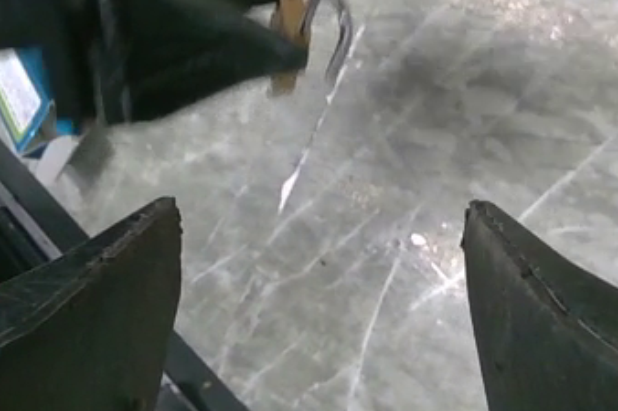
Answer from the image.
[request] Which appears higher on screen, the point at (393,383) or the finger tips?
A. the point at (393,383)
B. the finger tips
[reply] B
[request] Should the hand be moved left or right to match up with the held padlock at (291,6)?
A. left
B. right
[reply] A
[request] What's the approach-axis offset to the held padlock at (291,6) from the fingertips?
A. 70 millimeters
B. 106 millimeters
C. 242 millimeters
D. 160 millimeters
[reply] D
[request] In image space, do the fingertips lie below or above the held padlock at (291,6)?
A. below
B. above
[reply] A
